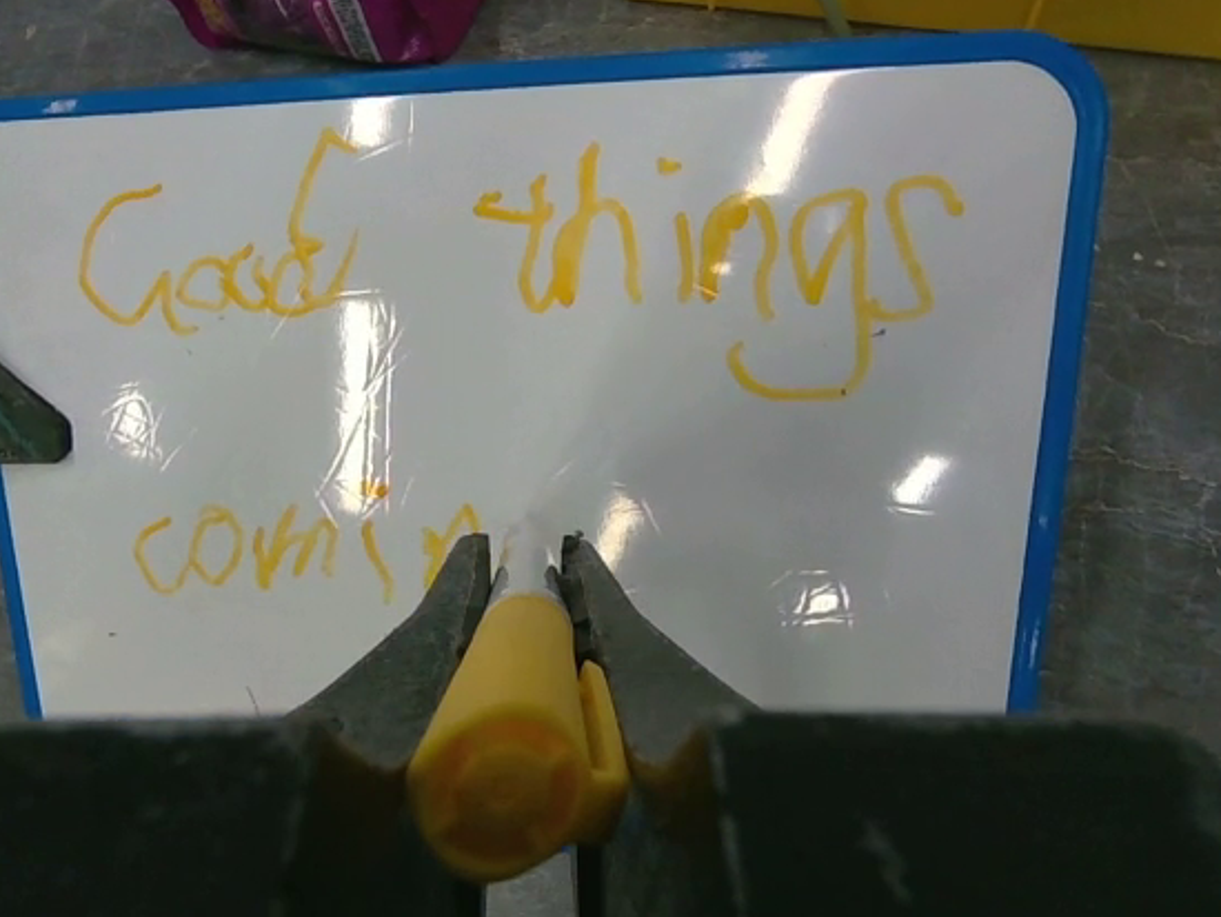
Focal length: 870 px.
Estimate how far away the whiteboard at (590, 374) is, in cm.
23.1
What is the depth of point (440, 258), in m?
0.214
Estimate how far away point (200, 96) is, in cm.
22.1
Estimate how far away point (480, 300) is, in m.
0.213
